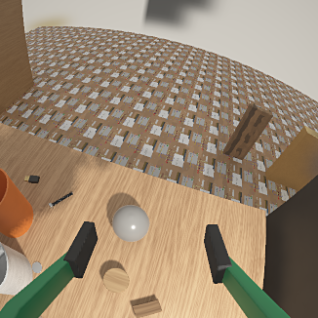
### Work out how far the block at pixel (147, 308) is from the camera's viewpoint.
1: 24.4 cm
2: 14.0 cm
1: 24.4 cm

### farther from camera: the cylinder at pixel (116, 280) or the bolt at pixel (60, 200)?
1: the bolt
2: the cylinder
1: the bolt

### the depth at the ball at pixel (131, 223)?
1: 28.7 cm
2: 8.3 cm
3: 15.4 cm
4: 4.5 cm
1: 28.7 cm

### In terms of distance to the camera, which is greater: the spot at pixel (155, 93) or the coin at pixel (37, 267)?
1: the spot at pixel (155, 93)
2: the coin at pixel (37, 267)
1: the spot at pixel (155, 93)

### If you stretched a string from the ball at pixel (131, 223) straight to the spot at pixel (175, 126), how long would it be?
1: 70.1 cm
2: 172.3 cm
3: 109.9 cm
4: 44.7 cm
2: 172.3 cm

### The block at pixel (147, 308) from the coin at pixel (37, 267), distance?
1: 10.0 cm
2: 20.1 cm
2: 20.1 cm

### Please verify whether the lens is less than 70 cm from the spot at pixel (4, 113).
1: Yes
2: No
2: No

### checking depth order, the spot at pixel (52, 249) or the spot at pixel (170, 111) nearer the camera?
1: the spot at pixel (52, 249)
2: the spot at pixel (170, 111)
1: the spot at pixel (52, 249)

